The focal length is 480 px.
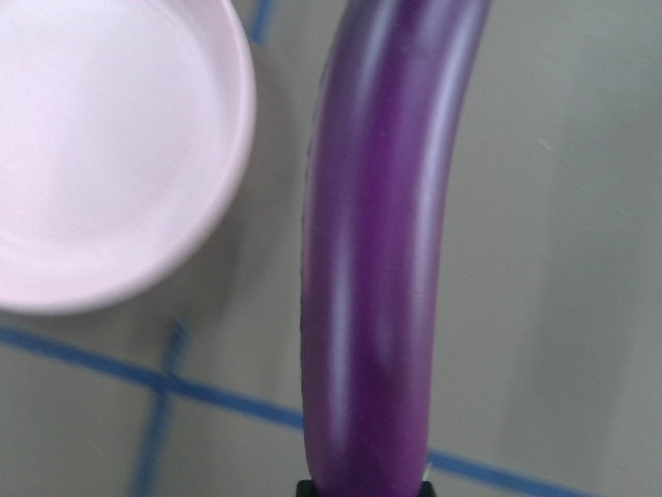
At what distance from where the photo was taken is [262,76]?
0.298 meters

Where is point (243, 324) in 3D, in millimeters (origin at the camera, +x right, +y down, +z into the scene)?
(-52, 43, 282)

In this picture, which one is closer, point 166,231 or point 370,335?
point 370,335

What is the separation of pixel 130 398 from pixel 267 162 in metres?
0.159

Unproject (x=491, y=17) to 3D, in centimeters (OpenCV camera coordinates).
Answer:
(10.2, -14.9, 30.6)

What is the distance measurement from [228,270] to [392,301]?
7.09 inches

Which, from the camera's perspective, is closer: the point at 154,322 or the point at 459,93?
the point at 459,93

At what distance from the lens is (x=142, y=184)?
28.4 cm

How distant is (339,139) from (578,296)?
0.759ft

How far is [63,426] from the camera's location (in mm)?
275

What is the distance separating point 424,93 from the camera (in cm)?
11.8

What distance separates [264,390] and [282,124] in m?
0.160

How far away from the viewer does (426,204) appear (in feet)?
0.404

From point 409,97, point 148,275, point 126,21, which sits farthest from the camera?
point 126,21

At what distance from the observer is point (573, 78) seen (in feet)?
0.996

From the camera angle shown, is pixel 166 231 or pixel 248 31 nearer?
pixel 166 231

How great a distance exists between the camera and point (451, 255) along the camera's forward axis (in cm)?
29.0

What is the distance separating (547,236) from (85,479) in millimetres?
306

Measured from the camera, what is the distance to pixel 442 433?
0.281 meters

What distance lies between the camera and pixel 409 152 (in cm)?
11.9

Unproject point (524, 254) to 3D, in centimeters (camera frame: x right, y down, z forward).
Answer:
(11.7, 0.2, 29.2)

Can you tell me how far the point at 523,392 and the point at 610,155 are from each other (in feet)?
0.513

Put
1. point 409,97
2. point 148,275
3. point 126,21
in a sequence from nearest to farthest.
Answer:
point 409,97 < point 148,275 < point 126,21
